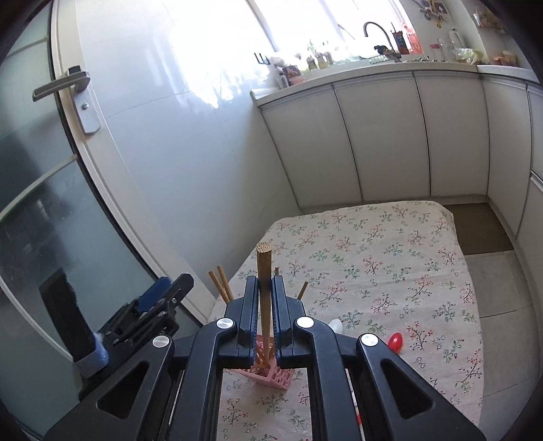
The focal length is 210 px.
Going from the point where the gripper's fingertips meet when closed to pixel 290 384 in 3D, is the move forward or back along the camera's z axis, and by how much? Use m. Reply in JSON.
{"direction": "forward", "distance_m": 0.163}

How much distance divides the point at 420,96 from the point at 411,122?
0.143 meters

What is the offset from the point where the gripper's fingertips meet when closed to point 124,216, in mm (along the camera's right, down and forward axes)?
(-268, -60, 199)

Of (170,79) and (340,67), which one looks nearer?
(170,79)

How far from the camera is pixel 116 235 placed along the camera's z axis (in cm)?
32.9

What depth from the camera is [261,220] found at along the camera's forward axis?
940mm

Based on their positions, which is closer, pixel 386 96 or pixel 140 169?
pixel 140 169

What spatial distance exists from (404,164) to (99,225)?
1.160 m

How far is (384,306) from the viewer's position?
341mm

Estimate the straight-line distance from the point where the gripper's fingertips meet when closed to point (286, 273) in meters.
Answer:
0.415

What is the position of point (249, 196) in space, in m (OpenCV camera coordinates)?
(-0.065, -0.139, 0.877)

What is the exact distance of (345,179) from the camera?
1020 mm

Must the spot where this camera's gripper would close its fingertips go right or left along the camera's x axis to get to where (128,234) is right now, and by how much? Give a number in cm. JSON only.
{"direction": "left", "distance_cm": 26.0}

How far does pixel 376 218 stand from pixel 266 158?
0.640 meters

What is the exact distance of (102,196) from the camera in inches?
11.34

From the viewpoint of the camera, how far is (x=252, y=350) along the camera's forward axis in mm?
70

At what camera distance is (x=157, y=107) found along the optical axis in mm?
498

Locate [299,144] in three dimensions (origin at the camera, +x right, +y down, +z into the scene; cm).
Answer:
(18.0, -44.2, 101.2)

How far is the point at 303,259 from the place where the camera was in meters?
0.552

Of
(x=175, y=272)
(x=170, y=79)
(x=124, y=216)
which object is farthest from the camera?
(x=170, y=79)

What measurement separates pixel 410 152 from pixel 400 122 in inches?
6.02

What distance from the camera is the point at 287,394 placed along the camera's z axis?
0.277 m

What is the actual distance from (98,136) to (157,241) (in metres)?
0.253

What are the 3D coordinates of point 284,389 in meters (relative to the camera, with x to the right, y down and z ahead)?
(0.034, 0.282, 0.287)

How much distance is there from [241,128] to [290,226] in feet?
1.632

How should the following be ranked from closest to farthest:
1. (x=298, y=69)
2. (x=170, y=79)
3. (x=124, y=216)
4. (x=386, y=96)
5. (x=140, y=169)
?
(x=124, y=216) → (x=140, y=169) → (x=170, y=79) → (x=386, y=96) → (x=298, y=69)
